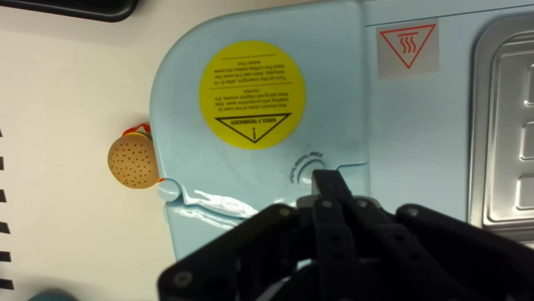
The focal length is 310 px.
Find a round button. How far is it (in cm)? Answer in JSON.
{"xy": [305, 181], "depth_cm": 19.3}
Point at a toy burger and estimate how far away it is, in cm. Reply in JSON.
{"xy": [132, 164], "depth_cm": 36.6}
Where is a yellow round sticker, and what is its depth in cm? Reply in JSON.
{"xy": [251, 93], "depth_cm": 18.4}
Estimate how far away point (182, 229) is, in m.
0.21
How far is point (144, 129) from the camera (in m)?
0.40
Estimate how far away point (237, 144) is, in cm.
19.1
